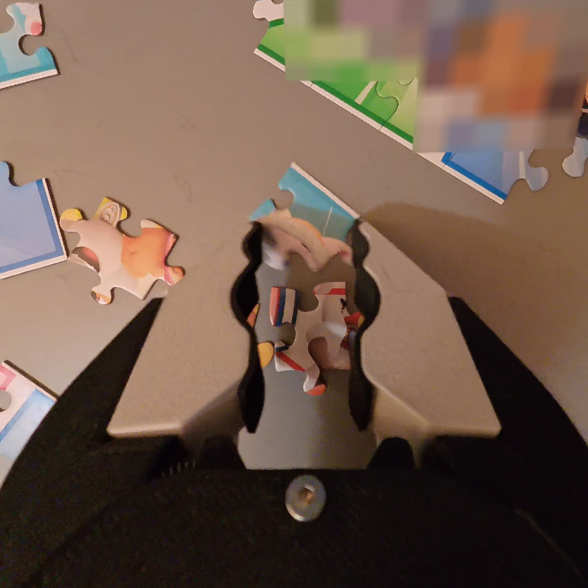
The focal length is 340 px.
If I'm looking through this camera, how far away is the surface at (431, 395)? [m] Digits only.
0.070
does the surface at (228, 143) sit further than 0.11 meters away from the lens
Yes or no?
yes
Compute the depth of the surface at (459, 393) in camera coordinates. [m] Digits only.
0.070
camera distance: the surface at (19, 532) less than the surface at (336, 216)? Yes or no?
yes
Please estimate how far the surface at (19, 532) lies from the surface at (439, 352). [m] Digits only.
0.080
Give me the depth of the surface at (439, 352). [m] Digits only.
0.078
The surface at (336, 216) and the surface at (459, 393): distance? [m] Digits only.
0.098
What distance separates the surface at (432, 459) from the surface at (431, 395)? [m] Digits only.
0.011
